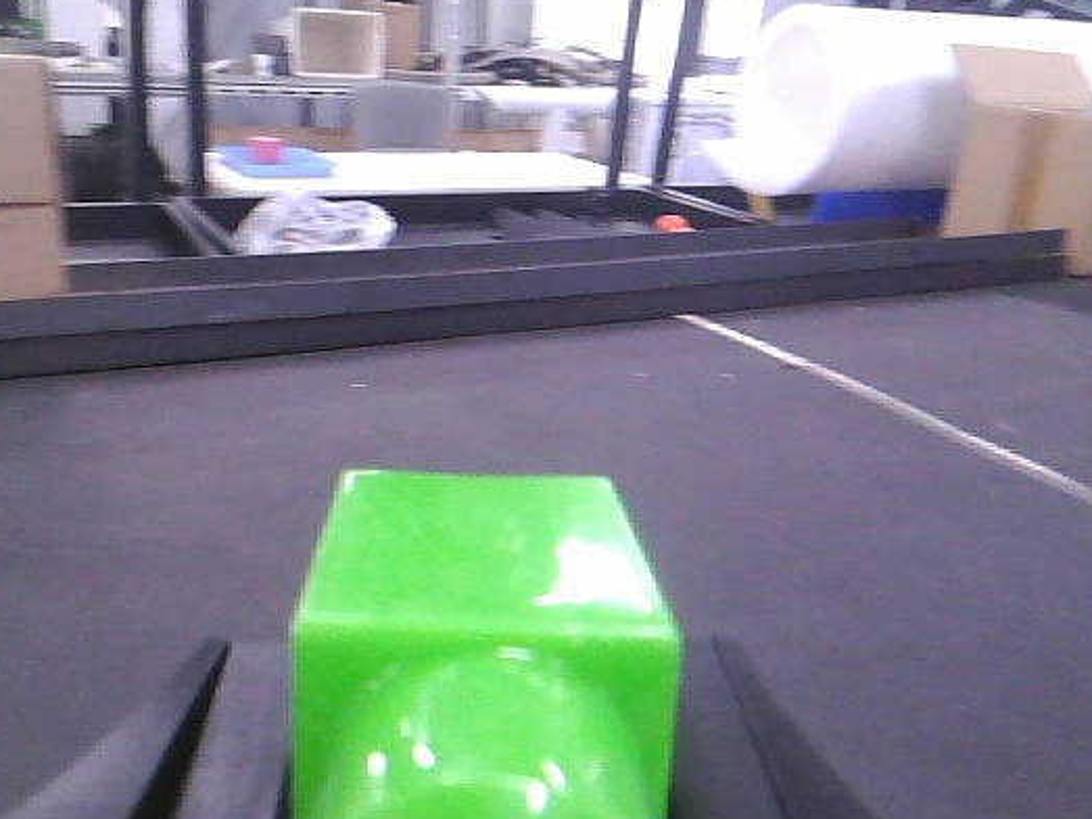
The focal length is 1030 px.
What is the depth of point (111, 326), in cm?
103.2
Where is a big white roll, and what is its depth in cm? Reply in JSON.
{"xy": [882, 122], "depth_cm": 158.5}
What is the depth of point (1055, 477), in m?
0.888
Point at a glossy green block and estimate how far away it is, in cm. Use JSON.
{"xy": [487, 636], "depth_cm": 9.7}
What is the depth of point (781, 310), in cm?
136.9
